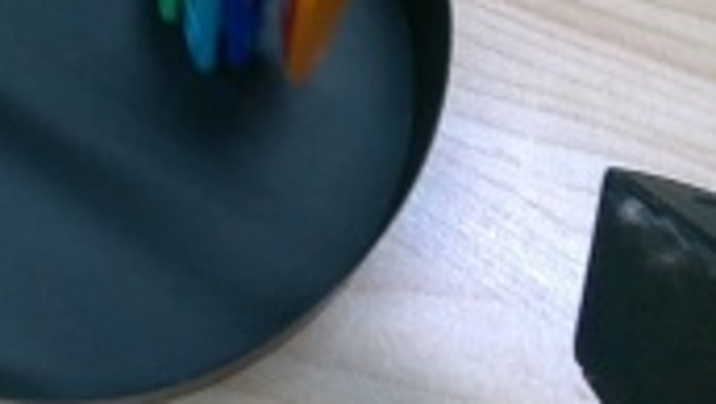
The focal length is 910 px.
<question>Depth estimate for the point at column 222, row 106, please.
[a] 19.9 centimetres
[b] 36.9 centimetres</question>
<answer>a</answer>
<question>Report the depth value at the point at column 47, row 289.
[a] 7.0 centimetres
[b] 18.1 centimetres
[c] 4.3 centimetres
[d] 11.2 centimetres</question>
<answer>b</answer>
<question>What's the range from the camera to the point at column 480, row 18?
[a] 21.9 centimetres
[b] 39.7 centimetres</question>
<answer>a</answer>
